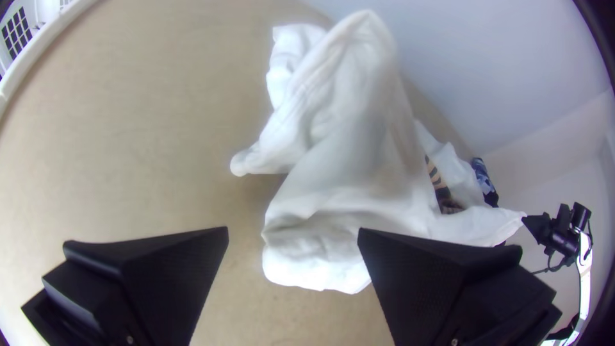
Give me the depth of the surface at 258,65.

21.1 centimetres.

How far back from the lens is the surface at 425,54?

50.4 centimetres.

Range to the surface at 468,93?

57.3 centimetres.

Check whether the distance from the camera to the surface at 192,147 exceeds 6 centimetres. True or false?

True.

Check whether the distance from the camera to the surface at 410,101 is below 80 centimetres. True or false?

True.

